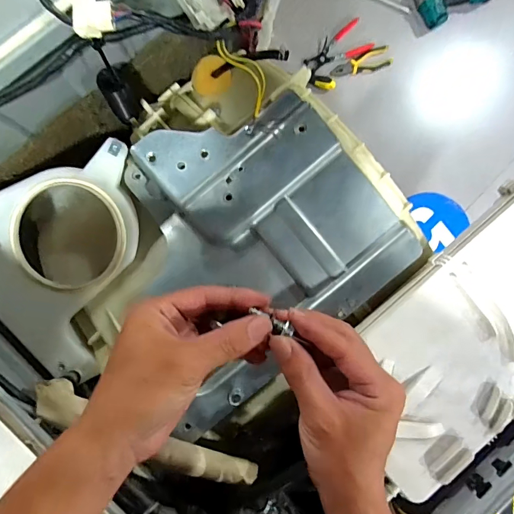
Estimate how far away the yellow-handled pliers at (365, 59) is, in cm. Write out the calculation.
Edges: (329, 73), (388, 49)
True size across the line of sight ≈ 16.9 cm
Apparent size = √((388 − 329)² + (73 − 49)²) = 64 px
Focal length ≈ 390 px
Distance from the camera = focal length × true size / apparent size = 390 × 16.9 / 64 = 103.0 cm
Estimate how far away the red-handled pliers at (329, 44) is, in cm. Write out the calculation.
Edges: (303, 63), (374, 44)
True size across the line of sight ≈ 19.4 cm
Apparent size = √((374 − 303)² + (63 − 44)²) = 73 px
Distance from the camera = focal length × true size / apparent size = 390 × 19.4 / 73 = 103.6 cm
